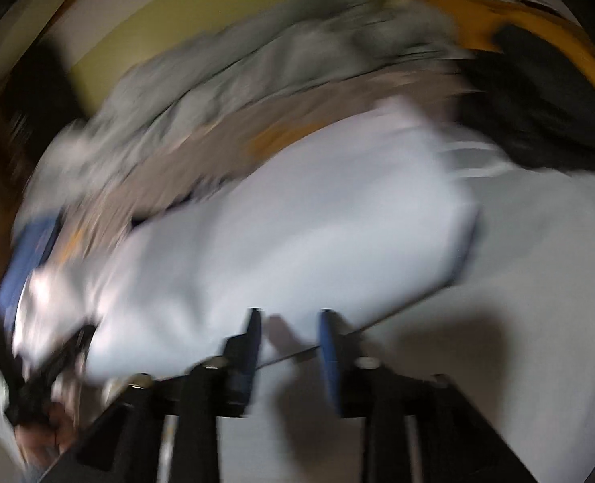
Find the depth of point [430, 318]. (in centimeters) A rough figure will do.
around 13 cm
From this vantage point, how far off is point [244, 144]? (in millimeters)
around 430 mm
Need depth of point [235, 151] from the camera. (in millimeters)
around 422 mm
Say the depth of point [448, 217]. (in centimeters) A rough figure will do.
around 11 cm
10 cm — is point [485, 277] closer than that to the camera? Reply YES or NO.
NO
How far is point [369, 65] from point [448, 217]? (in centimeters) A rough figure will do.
around 61 cm
